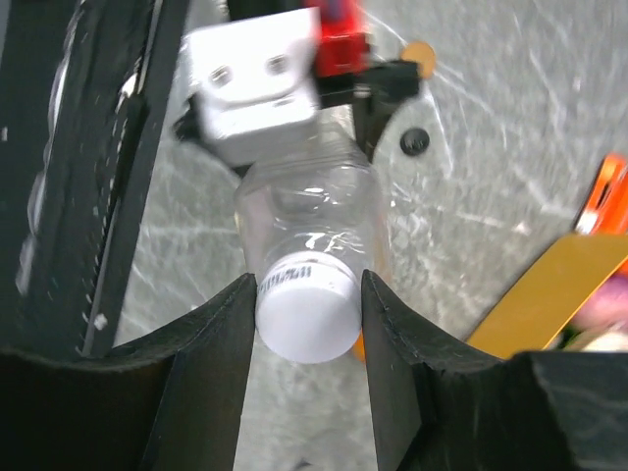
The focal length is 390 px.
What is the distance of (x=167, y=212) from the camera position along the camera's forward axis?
1.311 feet

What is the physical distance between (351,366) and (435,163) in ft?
0.82

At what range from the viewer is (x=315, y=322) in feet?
0.46

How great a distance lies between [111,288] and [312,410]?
26.2cm

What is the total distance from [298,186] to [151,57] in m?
0.29

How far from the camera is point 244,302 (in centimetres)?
12.5

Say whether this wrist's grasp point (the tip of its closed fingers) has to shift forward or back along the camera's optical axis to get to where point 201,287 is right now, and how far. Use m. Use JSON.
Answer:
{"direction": "forward", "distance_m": 0.264}

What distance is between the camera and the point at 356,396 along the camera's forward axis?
0.45 metres

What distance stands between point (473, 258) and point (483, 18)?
0.879 feet

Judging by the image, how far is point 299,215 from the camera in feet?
0.58

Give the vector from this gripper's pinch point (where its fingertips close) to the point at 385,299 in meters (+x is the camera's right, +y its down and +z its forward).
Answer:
(0.023, 0.000, -0.040)

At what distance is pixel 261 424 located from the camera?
44.1cm

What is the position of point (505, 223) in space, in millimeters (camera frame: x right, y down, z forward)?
(217, -12, 453)

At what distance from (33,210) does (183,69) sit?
0.668ft

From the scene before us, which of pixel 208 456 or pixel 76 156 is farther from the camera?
pixel 76 156

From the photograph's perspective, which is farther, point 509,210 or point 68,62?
point 509,210

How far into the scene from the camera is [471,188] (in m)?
0.44

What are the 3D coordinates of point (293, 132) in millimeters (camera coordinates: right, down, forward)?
(-10, -36, 140)

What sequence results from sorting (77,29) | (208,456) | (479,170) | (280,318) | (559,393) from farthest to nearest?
1. (479,170)
2. (77,29)
3. (280,318)
4. (208,456)
5. (559,393)

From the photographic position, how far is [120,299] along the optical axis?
0.41 m

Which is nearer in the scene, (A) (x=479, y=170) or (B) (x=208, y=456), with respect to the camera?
(B) (x=208, y=456)

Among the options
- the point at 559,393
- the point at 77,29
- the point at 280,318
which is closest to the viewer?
the point at 559,393

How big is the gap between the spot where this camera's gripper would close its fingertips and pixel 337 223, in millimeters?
35

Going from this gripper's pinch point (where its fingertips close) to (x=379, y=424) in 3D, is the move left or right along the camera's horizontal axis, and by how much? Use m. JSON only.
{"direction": "right", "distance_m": 0.020}

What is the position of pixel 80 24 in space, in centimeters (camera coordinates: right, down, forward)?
(-23.0, -20.0, 36.5)

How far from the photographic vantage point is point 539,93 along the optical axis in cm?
43.9

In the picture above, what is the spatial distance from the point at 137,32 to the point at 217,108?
321 millimetres
